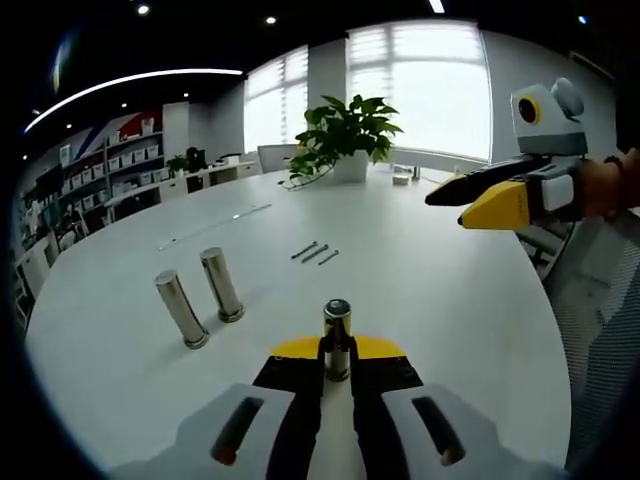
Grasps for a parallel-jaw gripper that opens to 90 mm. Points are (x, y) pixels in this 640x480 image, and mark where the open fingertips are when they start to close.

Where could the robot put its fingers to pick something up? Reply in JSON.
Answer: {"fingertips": [[158, 320], [201, 297]]}

